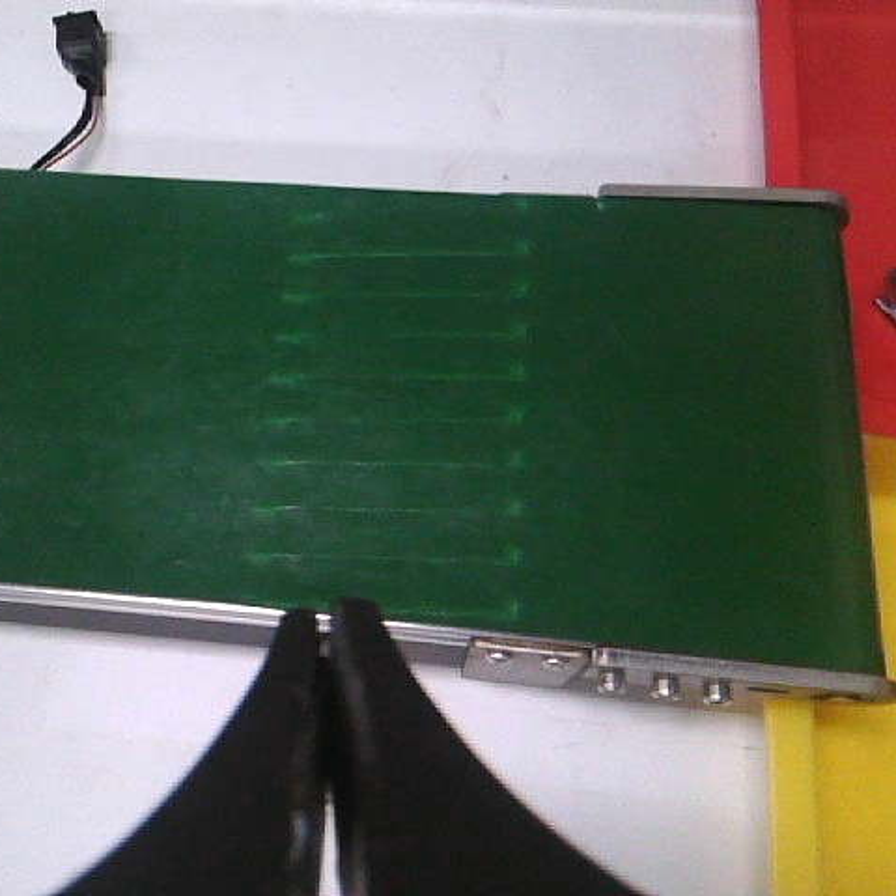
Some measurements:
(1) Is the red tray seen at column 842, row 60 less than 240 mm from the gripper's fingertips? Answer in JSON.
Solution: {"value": false}
